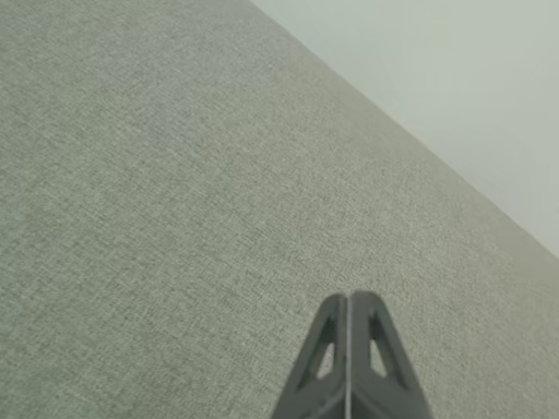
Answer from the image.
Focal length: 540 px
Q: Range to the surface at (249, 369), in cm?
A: I'd estimate 18.9 centimetres.
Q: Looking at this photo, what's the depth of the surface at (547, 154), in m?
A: 0.594 metres.
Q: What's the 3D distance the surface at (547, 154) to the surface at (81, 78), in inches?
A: My estimate is 20.6 inches.
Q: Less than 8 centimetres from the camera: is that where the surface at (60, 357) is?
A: no
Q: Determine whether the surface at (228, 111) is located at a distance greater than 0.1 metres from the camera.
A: yes
